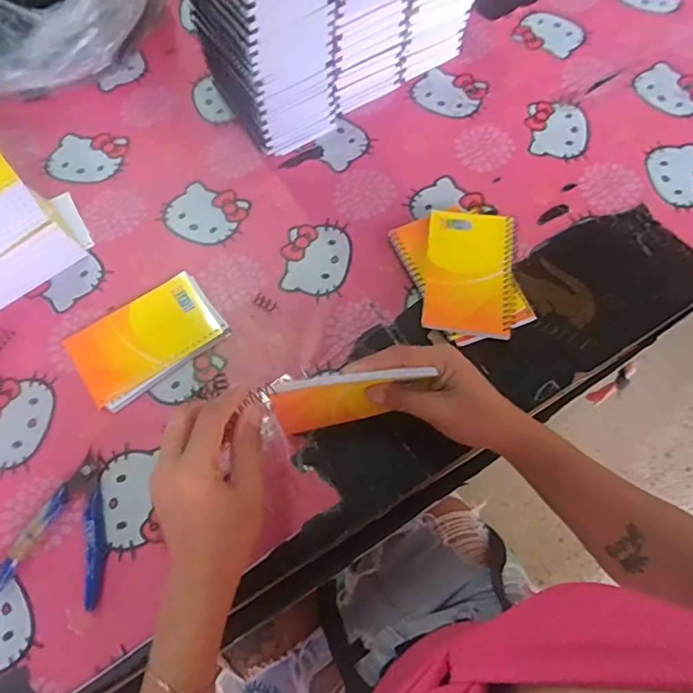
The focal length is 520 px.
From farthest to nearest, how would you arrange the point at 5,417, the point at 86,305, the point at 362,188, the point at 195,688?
the point at 362,188
the point at 86,305
the point at 5,417
the point at 195,688

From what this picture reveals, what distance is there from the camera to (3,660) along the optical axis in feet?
1.263

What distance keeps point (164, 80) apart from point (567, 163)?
18.95 inches

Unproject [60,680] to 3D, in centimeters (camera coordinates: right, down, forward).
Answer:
(-21.6, 25.2, 38.1)

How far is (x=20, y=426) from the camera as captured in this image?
0.454m

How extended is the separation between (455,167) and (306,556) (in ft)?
1.398

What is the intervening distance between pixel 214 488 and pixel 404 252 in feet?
0.974

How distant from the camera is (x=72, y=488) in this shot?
434 millimetres

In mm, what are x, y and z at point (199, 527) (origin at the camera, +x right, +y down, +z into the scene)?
(-95, 117, 329)

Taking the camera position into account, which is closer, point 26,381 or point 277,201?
point 26,381

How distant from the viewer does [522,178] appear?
567 millimetres

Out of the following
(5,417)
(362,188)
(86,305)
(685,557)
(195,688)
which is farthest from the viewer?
(362,188)

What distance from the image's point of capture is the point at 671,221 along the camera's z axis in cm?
54.8

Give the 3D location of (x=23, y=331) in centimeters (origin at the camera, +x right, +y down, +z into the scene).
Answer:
(-31.3, -1.5, 49.3)

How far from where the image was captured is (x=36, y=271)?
49.4 cm

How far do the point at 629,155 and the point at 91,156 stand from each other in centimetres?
60.1

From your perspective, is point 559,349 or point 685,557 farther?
point 559,349

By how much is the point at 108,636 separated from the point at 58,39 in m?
0.568

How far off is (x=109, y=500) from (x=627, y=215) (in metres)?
0.577

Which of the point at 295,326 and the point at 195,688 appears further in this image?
the point at 295,326

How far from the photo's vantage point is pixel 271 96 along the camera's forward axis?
50.3 centimetres

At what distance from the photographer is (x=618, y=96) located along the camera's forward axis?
2.028 ft

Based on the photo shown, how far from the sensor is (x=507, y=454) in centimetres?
41.5
